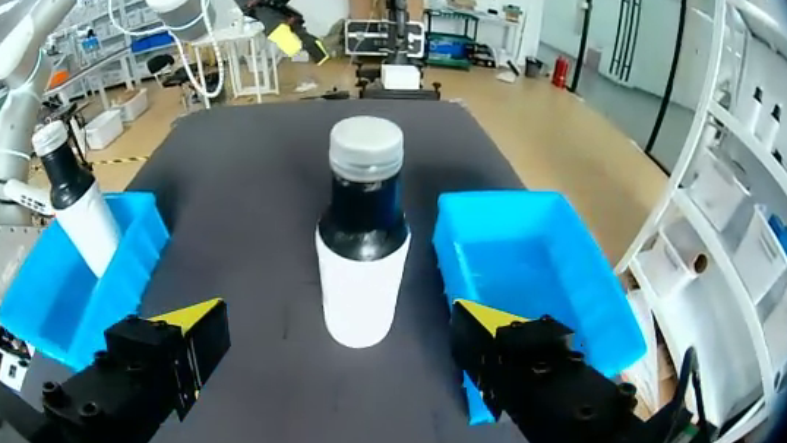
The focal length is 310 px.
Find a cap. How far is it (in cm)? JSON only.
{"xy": [364, 151], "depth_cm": 15.6}
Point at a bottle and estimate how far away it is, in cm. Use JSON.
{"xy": [362, 234], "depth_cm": 18.4}
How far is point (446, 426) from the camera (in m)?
0.198
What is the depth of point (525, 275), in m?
0.307
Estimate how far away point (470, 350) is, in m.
0.086
